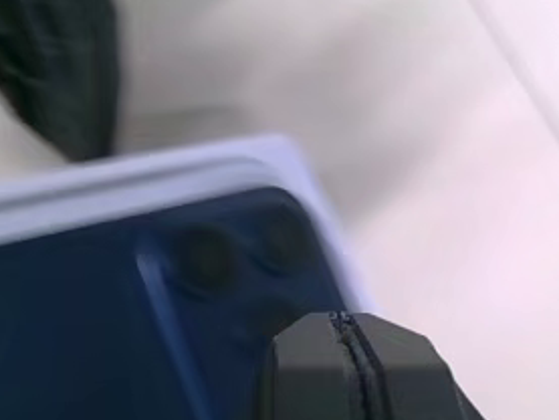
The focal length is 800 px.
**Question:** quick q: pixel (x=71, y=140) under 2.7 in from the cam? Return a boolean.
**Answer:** False

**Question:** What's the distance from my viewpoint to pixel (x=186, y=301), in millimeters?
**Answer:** Estimated at 120 mm.

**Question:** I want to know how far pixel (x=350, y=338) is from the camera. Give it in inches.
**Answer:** 3.2 in, roughly.

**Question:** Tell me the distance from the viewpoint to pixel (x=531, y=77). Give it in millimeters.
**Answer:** Pixel (x=531, y=77) sits about 262 mm away.

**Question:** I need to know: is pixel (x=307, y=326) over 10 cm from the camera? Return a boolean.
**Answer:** False

